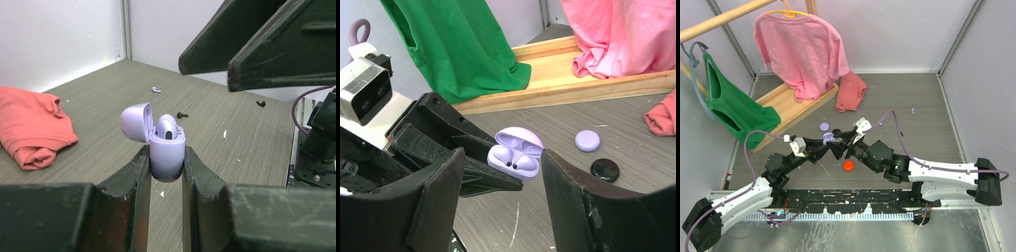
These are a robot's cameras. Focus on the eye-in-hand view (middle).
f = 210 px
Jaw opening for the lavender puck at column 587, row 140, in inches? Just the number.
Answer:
2.0
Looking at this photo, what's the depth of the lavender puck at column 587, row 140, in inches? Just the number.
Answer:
16.5
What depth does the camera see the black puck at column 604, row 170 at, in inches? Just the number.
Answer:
14.6
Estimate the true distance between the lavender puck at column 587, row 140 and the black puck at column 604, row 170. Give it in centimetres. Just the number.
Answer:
7.0
